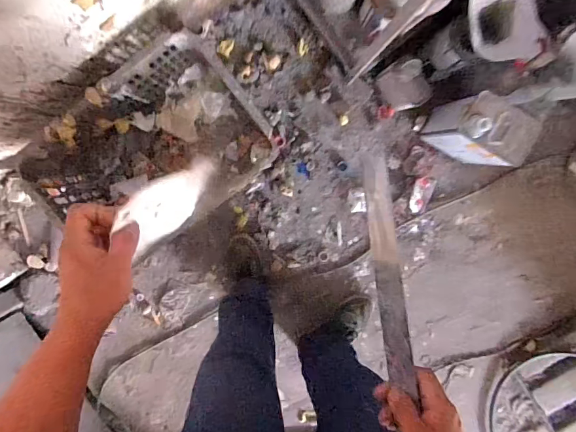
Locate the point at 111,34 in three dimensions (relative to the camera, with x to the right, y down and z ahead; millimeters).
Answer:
(-354, -364, 785)

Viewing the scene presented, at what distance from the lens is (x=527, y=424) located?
128.0 cm

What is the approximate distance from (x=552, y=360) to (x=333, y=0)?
124.2 centimetres

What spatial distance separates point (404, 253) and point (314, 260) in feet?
0.901

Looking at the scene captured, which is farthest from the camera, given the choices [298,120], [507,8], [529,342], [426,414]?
[529,342]

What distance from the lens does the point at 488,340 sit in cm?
121.6

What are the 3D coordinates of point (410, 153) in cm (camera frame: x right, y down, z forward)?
(35.6, -18.2, 114.5)

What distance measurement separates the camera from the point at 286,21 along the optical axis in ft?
3.528

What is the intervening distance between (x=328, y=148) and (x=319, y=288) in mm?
409

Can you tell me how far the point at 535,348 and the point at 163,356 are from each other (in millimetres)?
1153

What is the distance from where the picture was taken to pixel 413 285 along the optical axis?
4.131ft

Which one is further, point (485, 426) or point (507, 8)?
point (485, 426)

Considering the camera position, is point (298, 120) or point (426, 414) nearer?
point (426, 414)

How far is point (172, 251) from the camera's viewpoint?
1.145 meters

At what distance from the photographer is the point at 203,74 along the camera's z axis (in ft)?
3.312

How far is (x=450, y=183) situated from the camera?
1.157 metres

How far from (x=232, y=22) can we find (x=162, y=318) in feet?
2.854

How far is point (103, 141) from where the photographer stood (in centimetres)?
100.8

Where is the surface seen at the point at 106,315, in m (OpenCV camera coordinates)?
(-0.174, 0.095, 0.375)

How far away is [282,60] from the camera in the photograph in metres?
1.086

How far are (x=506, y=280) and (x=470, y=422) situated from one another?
488 mm

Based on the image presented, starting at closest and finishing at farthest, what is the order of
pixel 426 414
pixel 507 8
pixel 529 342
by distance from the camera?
pixel 426 414 → pixel 507 8 → pixel 529 342

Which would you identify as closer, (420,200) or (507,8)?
(507,8)
